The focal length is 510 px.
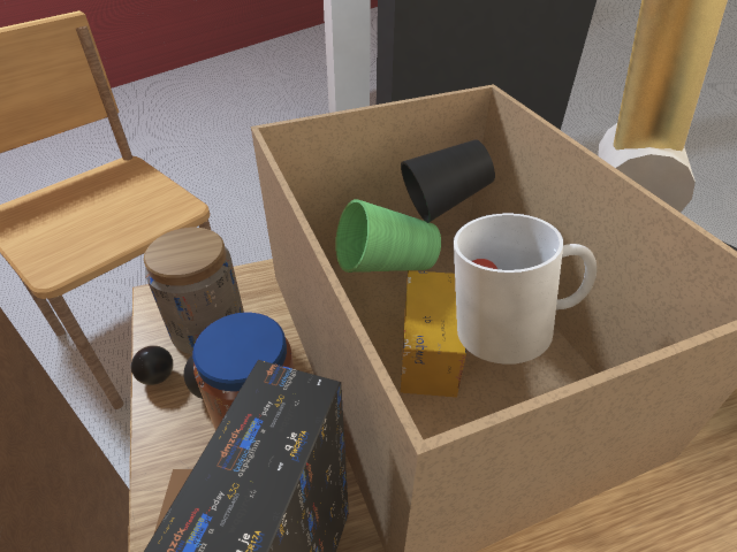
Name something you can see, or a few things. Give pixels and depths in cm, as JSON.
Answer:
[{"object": "cup", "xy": [385, 240], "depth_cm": 52.6}, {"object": "ball", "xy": [152, 365], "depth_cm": 53.4}, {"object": "mug", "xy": [513, 299], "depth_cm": 42.4}, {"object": "box", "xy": [431, 336], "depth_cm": 51.0}]

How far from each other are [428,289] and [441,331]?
6.2 cm

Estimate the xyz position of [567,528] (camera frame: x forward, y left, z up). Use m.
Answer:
(0.450, -0.176, -0.224)

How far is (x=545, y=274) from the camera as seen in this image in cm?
41.5

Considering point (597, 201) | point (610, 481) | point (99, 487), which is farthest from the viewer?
point (99, 487)

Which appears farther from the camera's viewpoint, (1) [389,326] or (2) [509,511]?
(1) [389,326]

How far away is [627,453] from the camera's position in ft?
1.378

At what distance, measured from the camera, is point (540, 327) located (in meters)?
0.450

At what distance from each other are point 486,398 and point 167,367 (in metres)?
0.344

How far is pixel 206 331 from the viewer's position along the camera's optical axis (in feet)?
1.454

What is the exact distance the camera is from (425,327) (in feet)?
1.703

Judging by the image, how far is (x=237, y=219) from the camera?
2038 millimetres

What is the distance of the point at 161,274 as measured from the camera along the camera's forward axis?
19.95 inches

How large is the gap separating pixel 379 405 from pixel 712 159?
2707mm

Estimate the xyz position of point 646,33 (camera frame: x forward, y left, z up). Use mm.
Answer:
(561, -307, 268)

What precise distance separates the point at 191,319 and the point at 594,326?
0.435 meters

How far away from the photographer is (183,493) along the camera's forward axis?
268mm

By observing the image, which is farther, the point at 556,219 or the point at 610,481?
the point at 556,219
